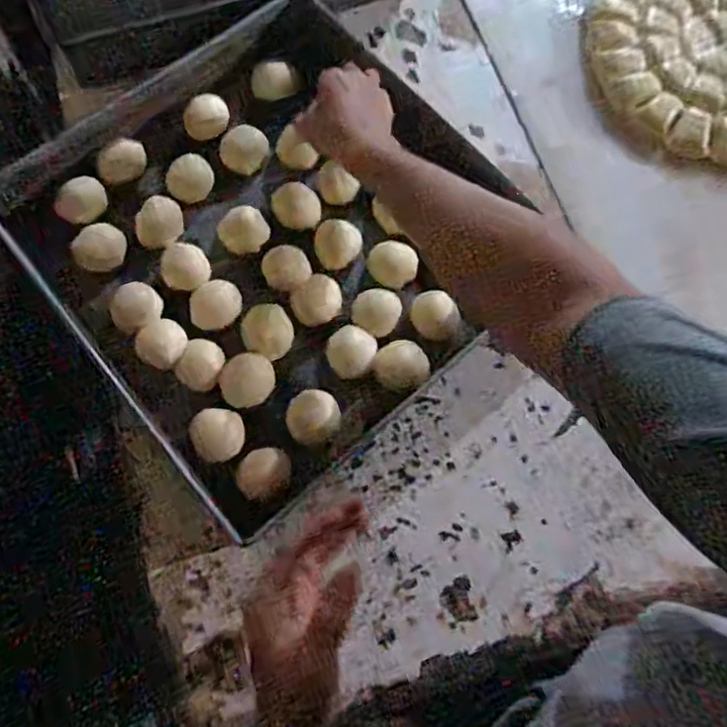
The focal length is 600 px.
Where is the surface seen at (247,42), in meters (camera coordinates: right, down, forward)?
(-0.124, -0.341, 0.606)

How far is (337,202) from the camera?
1.939 feet

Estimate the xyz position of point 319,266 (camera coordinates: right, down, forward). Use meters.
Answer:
(-0.044, -0.096, 0.585)

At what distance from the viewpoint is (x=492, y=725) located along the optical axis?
504mm

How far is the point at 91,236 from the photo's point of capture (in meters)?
0.564

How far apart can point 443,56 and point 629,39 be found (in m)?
0.210

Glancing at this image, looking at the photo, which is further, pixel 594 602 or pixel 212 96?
pixel 212 96

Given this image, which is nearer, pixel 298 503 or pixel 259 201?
pixel 298 503

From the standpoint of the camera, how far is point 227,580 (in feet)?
1.718

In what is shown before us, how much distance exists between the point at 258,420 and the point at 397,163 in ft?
0.855

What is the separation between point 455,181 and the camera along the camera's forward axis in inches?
16.90

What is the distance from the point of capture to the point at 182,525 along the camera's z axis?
52.6 centimetres

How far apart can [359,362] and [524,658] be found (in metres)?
0.277

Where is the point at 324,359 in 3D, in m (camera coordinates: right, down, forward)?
(-0.037, -0.005, 0.560)

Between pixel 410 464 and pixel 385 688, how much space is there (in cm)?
17.9

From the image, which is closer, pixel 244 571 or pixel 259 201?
pixel 244 571

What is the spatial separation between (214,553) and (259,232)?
301 mm

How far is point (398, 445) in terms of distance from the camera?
56.3 cm

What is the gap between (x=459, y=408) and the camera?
578mm

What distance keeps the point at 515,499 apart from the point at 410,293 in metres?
0.210

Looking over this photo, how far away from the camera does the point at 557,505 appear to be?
0.561m
